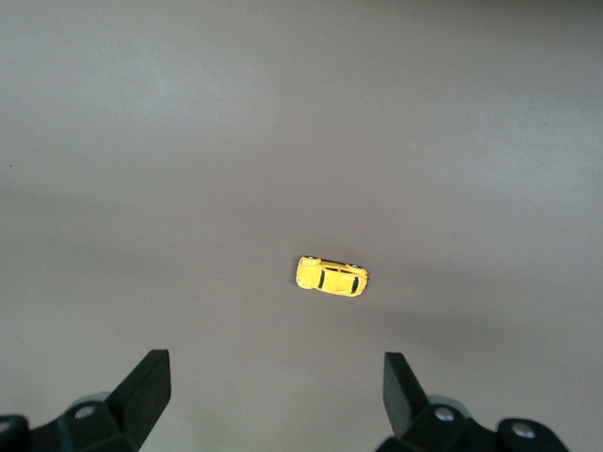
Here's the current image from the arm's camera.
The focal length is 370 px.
The depth of point x=220, y=395 exceeds that of point x=568, y=97 by 10 cm.
The distance between the lens and point x=131, y=227 is 56 cm.
The car at x=331, y=276 appears at a camera distance of 53 cm.
